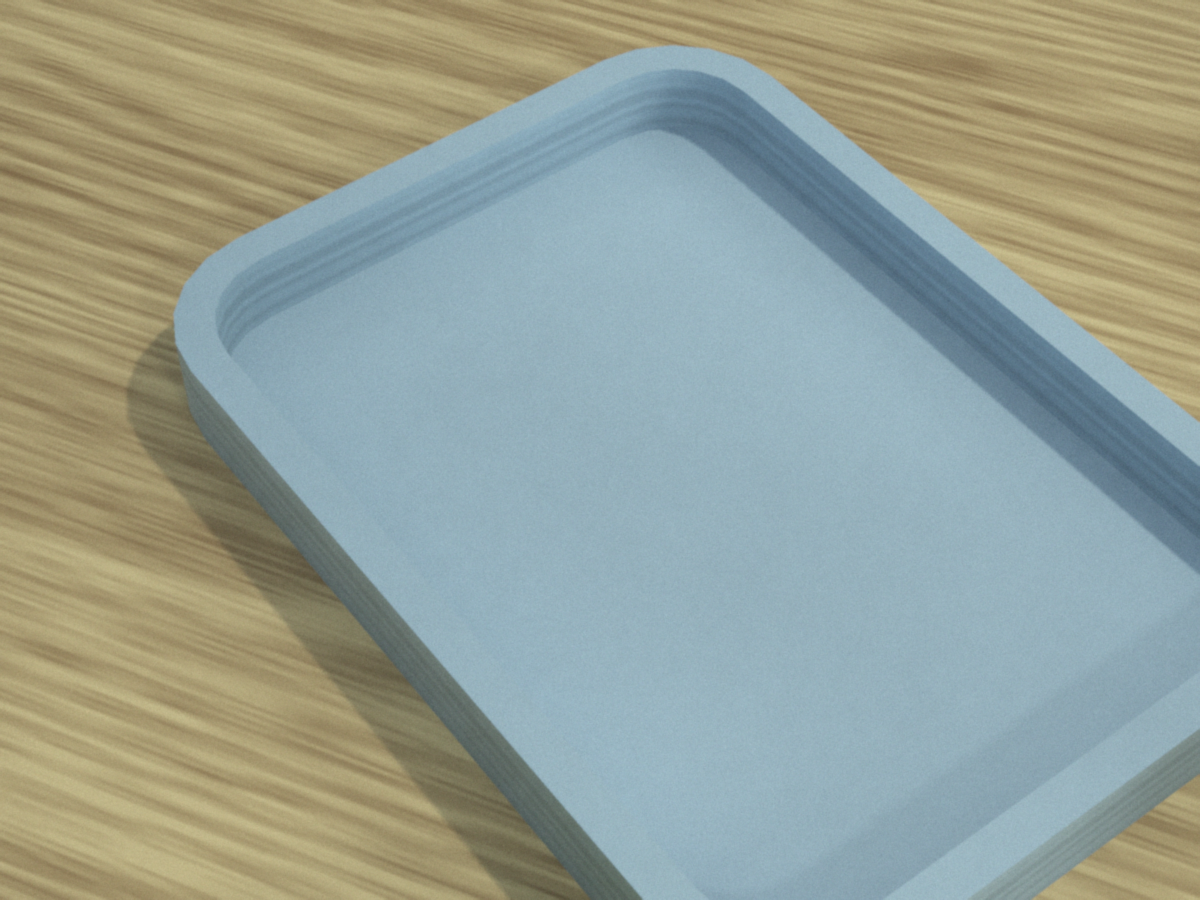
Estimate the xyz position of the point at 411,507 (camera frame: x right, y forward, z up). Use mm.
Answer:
(-33, 382, -10)

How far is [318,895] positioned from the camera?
1.102 ft

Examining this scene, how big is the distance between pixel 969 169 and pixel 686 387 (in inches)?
3.40

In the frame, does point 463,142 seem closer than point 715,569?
No

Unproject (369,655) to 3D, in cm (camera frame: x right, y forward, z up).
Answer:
(-3.9, 36.5, -3.4)

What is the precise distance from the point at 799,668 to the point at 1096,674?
49 mm

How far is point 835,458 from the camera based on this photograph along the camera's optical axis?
389 millimetres

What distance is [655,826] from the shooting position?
34.0 centimetres

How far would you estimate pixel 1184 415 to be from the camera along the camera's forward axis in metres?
0.376

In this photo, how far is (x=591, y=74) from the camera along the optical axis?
17.09 inches

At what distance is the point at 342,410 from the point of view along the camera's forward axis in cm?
39.7

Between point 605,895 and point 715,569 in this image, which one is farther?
point 715,569

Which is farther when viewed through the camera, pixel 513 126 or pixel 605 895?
pixel 513 126

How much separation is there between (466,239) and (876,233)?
3.13 inches

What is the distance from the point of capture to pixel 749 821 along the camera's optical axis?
34.1 centimetres

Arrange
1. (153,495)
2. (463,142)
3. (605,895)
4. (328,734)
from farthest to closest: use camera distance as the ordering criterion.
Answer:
(463,142)
(153,495)
(328,734)
(605,895)

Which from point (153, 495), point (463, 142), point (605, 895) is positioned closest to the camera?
point (605, 895)

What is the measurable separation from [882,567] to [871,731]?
34 mm

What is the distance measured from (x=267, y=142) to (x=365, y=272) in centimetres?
4.7

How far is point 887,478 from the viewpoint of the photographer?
0.386m

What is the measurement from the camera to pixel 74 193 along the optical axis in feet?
1.438

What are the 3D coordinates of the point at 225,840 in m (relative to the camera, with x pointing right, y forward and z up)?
(-0.059, 0.342, -0.061)
